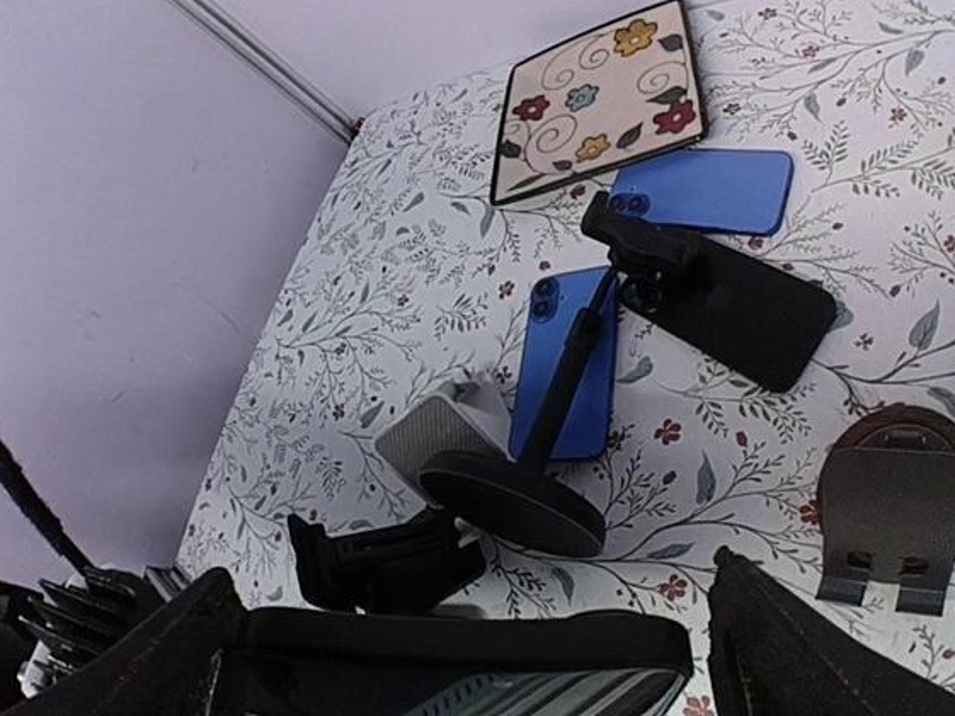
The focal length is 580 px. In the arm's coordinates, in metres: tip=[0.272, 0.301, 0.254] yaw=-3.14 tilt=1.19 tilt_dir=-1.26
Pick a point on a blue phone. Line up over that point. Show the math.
Blue phone: at (707, 189)
Where the gripper would land: (757, 623)
Offset right in the picture ≈ 0.043 m (measured parallel to the ground, though from here the point appears left of the landing spot)
Offset up in the picture ≈ 0.289 m
Picture right, in the arm's axes = (cos(yaw), sin(yaw)) = (cos(-3.14), sin(-3.14)) = (-1.000, -0.002)
Picture up, in the arm's axes = (-sin(yaw), cos(yaw)) = (0.002, -1.000)
Move = offset right · picture right + offset up · picture up = 0.043 · (-1.000, -0.002) + 0.289 · (0.002, -1.000) = (-0.042, -0.289) m
New position = tip + move = (0.272, 0.301) + (-0.042, -0.289) = (0.230, 0.012) m
Length of the move = √((-0.042)² + (-0.289)²) = 0.292 m
Lined up already (within 0.02 m)? 0.292 ≥ 0.02, so no
